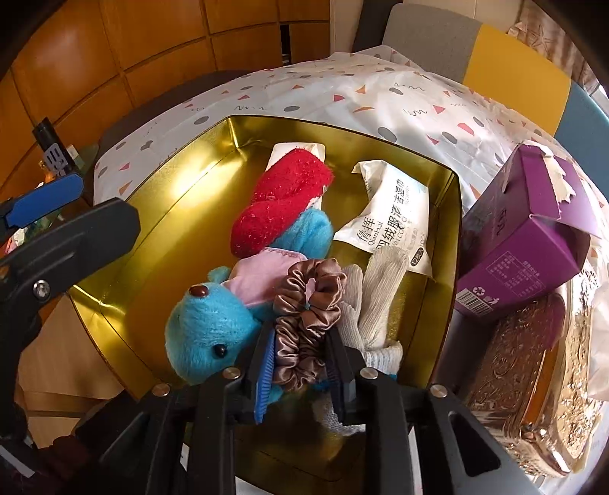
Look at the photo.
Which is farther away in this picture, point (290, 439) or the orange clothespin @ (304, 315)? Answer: Not in frame
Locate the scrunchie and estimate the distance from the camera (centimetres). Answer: (305, 316), 11 centimeters
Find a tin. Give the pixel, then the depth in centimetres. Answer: (453, 213), 16 centimeters
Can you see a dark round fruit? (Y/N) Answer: N
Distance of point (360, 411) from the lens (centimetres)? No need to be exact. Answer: Approximately 6 centimeters
